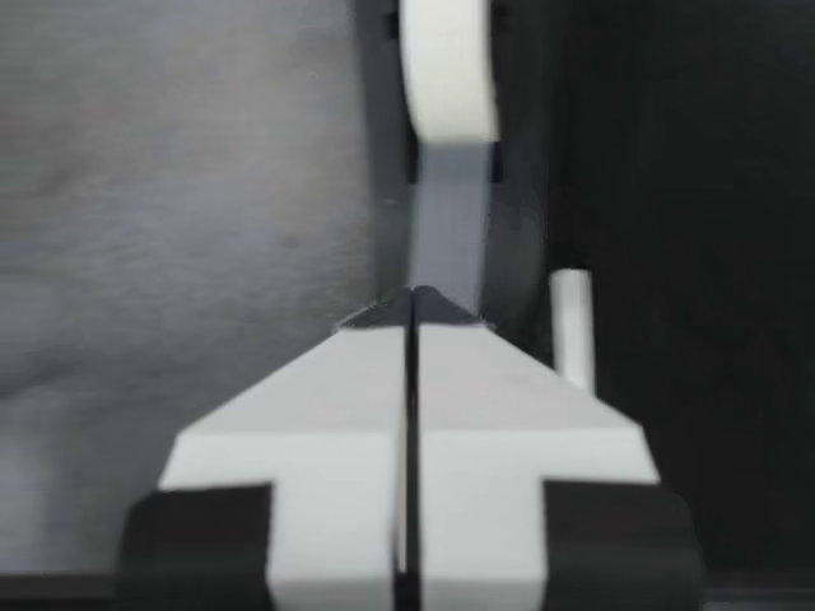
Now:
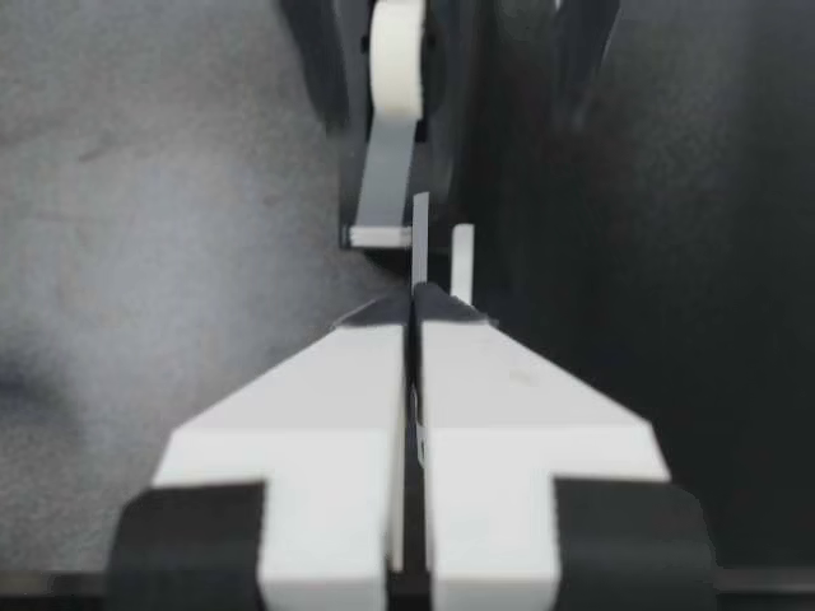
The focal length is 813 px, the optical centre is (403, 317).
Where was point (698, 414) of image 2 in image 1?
out of view
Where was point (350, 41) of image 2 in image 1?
[369, 29]
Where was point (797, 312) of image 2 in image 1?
out of view
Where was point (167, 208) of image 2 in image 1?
[154, 257]
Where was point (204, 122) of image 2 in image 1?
[184, 131]
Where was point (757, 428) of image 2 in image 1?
out of view
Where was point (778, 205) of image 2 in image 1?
out of view
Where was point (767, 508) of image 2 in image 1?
out of view
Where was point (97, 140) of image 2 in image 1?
[52, 165]
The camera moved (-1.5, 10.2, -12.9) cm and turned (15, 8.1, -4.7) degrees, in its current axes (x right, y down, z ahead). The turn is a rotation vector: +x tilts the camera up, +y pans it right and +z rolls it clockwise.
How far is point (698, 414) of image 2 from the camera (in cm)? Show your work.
In image 1: out of view, so can't triangulate
Depth by eye ≈ 36.4 cm
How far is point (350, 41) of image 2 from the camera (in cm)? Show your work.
In image 1: (369, 29)
Lens distortion: small
Corrected for the turn = (369, 29) rotated by (-15, -8.1, 4.7) degrees = (271, 244)
Shift in y = 244 - 41 = 203 px
Pixels from centre = 244 - 317 = -73 px
Depth = (focal length * move down - pixels from centre * move ahead) / shift = (813 * 10.2 - (-73) * (-12.9)) / 203 = (8292.6 - 941.7) / 203 = 7350.9 / 203 = 36.2 cm
